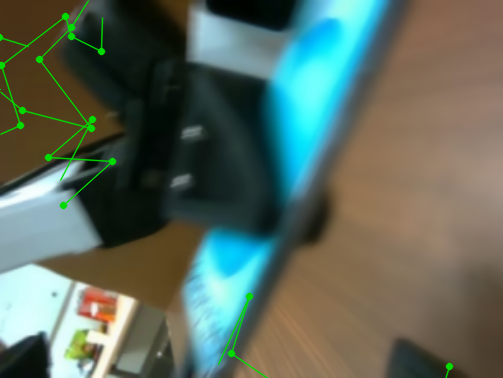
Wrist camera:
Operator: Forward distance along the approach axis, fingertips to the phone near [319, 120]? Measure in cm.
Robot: 3.2 centimetres.
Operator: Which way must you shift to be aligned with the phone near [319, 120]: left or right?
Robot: Right.
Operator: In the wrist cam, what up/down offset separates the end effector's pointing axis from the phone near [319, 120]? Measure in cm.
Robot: Up: 5.1 centimetres.
